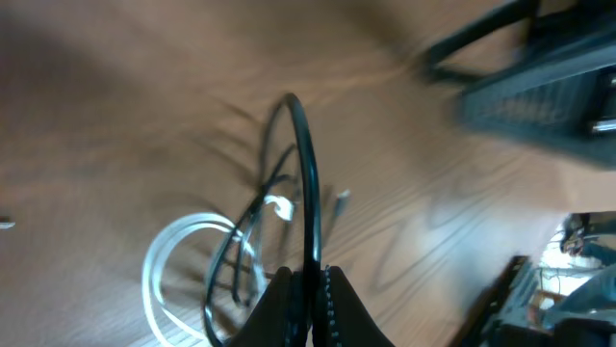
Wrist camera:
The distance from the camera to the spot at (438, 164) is 48.6 centimeters.
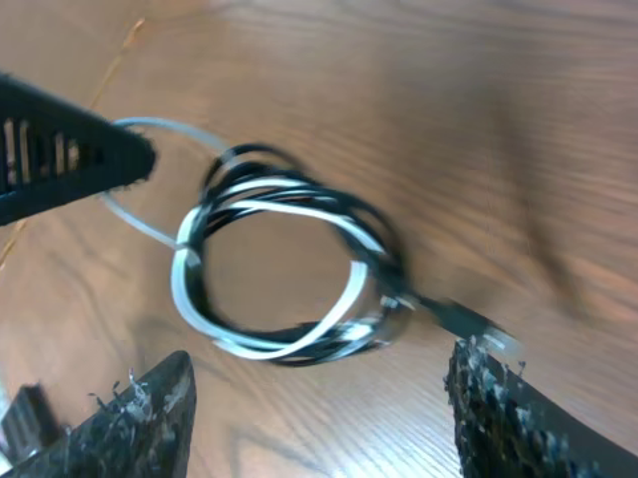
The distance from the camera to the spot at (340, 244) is 38.2 centimeters.
